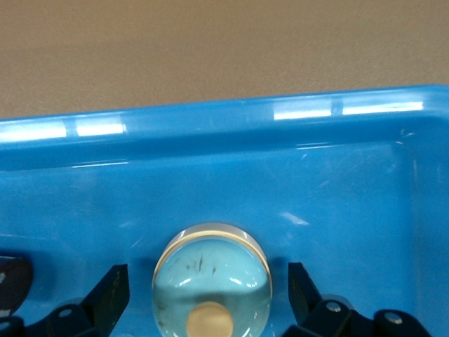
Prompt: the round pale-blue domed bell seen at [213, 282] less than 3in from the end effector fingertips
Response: Yep.

